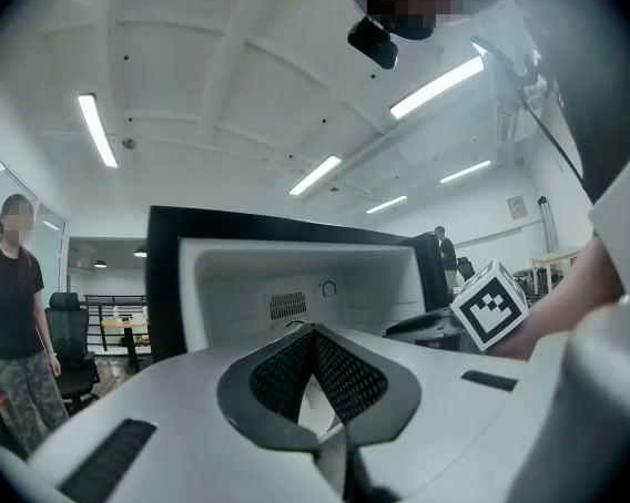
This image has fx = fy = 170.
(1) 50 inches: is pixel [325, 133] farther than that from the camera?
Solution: Yep
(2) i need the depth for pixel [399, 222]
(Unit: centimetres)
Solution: The camera is 509.9 centimetres from pixel [399, 222].
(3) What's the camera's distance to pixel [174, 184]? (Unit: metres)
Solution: Maybe 2.582 metres.
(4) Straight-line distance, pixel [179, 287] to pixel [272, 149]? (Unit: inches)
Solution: My estimate is 139.0 inches.
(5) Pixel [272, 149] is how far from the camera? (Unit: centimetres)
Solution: About 287.9 centimetres.
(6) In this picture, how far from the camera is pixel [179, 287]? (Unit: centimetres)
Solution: That's 8.5 centimetres.
